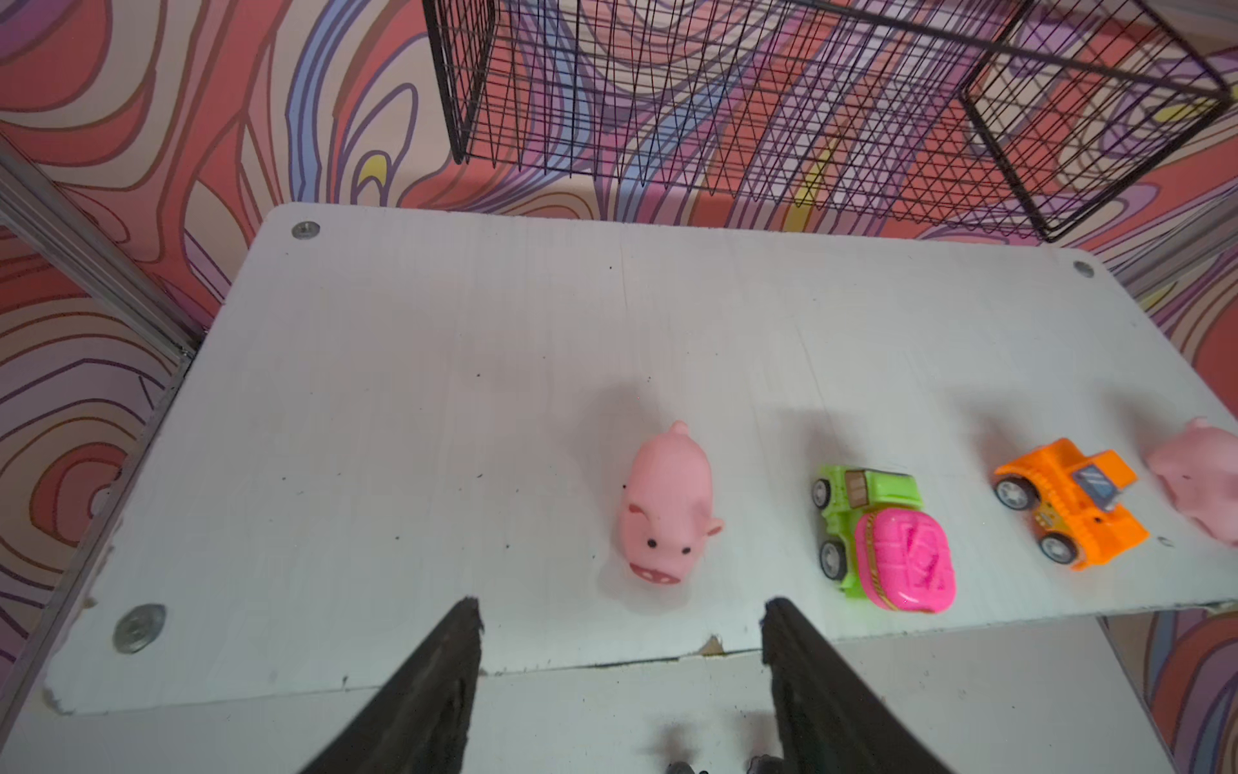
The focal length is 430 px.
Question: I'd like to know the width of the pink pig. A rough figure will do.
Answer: 0.03m

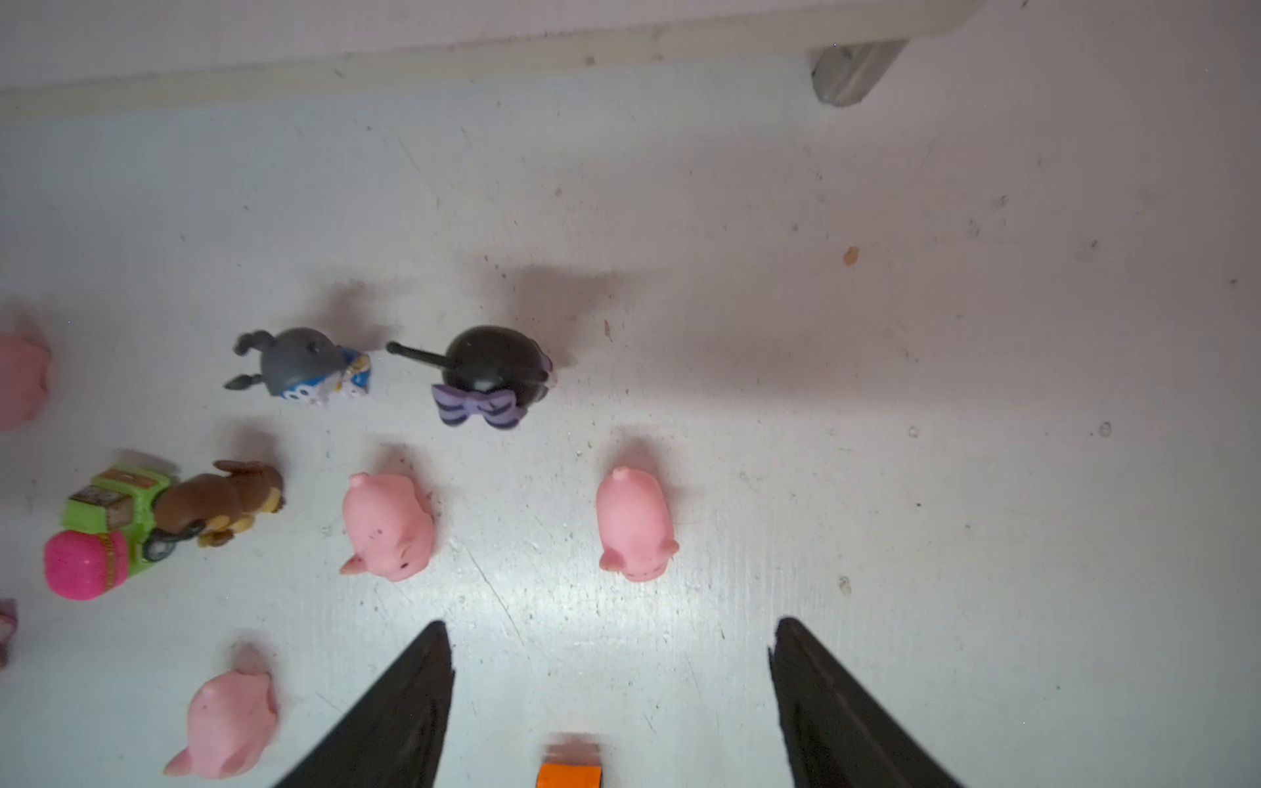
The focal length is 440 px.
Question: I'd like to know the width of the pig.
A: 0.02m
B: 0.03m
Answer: B

